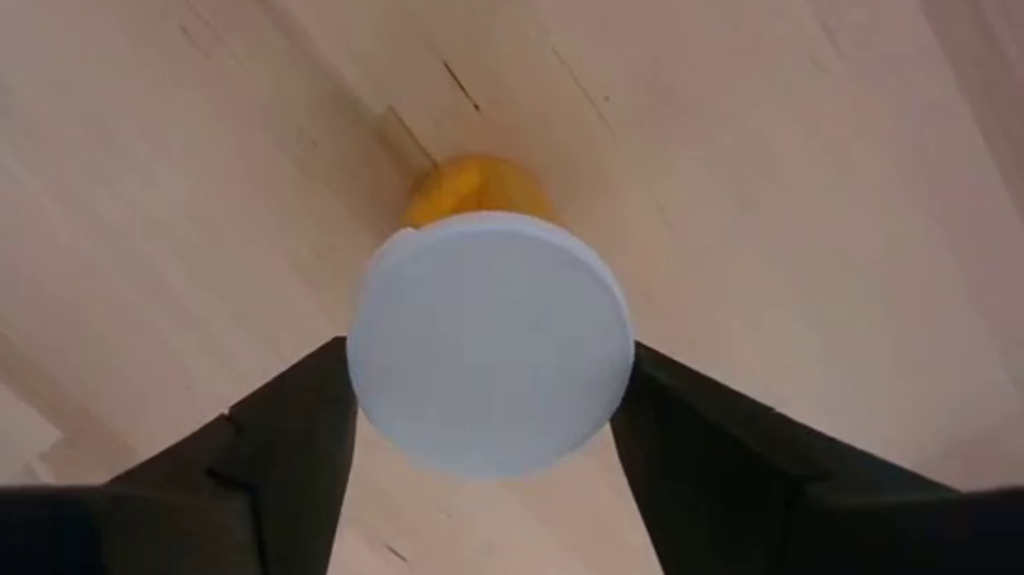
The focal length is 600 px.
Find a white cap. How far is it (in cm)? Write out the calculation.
Location: (492, 344)
Edges: (359, 306), (626, 383)
Span in pixels = sqrt((626 - 359)**2 + (383 - 306)**2) = 278 px
Real span ~ 4.2 cm
Distance = focal length * real span / span in pixels = 600 * 4.2 / 278 = 9.1 cm
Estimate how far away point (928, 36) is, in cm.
13.3
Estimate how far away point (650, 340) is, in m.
0.16
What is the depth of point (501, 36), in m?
0.14
